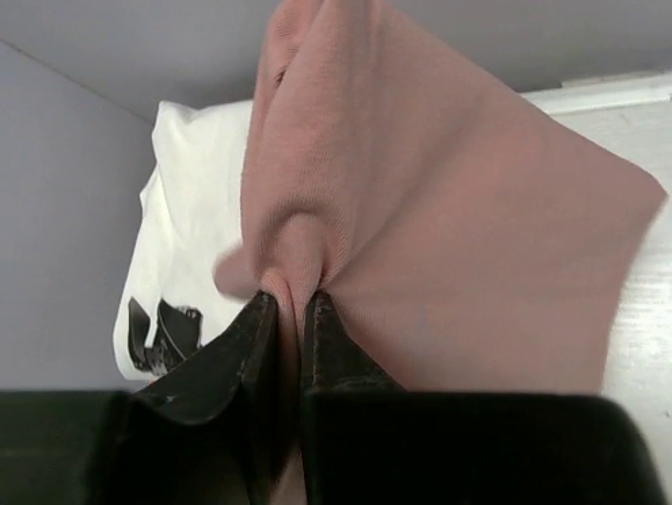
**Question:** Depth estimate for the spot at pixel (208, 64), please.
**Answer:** approximately 41.4 centimetres

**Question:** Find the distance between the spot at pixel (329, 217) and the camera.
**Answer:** approximately 14.0 centimetres

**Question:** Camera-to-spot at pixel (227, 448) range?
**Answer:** approximately 5.7 centimetres

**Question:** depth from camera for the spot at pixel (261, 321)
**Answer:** approximately 11.7 centimetres

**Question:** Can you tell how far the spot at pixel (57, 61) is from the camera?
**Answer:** approximately 42.5 centimetres

